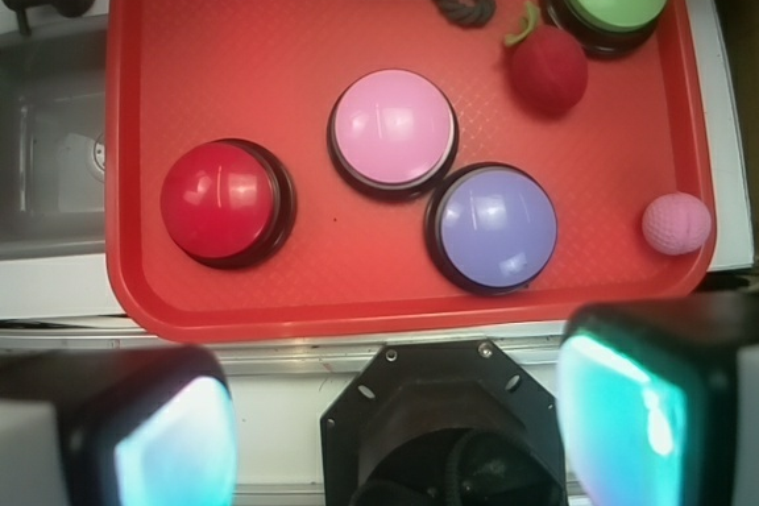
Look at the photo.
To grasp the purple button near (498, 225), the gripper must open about 8.2 cm.
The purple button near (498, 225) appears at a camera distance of 26.2 cm.
